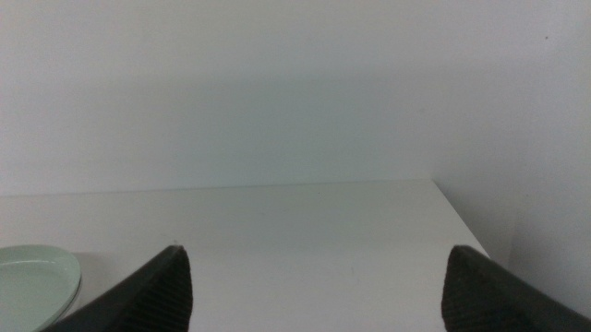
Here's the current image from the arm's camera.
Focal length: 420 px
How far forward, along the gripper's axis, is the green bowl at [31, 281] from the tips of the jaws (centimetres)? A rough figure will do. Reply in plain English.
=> Only counting the approach direction, the green bowl at [31, 281] is forward of the fingertip plane by 26 cm.
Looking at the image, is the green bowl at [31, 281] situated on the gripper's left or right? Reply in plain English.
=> In this image, the green bowl at [31, 281] sits on the gripper's left.
